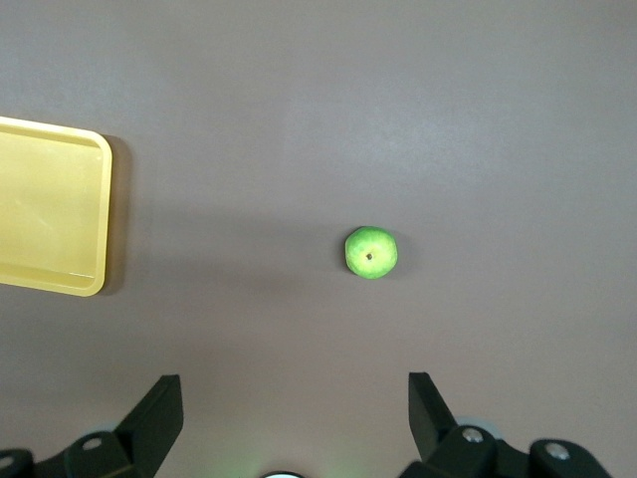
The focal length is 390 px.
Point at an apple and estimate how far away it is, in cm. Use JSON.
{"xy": [370, 246], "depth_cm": 55.4}
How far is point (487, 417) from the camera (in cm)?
65.9
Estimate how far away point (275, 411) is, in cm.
67.8
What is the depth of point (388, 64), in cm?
56.6
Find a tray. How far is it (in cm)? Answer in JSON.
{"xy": [54, 166], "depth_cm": 61.5}
